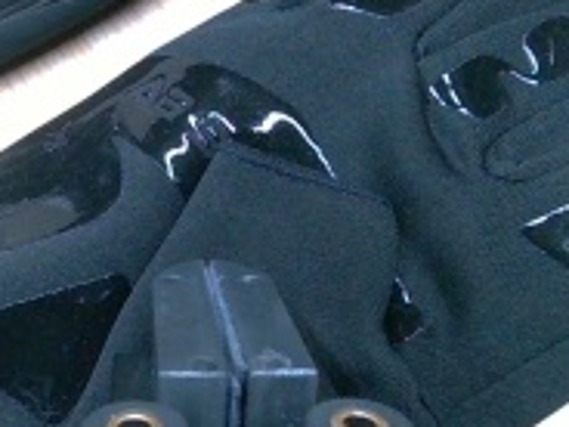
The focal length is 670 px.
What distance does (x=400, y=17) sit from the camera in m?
0.174

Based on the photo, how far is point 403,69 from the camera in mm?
163

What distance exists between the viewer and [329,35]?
0.540ft

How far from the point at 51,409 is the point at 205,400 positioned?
4.2 centimetres

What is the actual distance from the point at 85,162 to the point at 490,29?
0.104 meters

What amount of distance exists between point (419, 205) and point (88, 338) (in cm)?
6.9

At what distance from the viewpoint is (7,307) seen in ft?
0.360

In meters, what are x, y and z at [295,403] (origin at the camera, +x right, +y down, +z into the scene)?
(0.001, 0.021, 0.075)

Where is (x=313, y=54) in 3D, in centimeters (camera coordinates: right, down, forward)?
(0.6, -3.5, 15.8)

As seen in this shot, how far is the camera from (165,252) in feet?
0.383

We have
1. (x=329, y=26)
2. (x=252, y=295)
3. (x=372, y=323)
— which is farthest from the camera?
(x=329, y=26)

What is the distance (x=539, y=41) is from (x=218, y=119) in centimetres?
8.4

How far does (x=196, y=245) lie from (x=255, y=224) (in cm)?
1.2

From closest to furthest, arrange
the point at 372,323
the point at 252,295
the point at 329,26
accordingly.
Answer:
the point at 252,295 < the point at 372,323 < the point at 329,26

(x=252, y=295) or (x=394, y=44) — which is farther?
(x=394, y=44)

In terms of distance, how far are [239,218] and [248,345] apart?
48 millimetres

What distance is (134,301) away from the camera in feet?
0.360

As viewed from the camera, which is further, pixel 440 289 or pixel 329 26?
pixel 329 26

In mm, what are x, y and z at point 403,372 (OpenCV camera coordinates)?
(20, 27, 119)

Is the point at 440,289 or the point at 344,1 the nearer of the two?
the point at 440,289

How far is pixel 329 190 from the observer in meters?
0.135

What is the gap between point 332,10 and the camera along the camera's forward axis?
0.562 ft

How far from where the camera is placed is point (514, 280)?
130mm
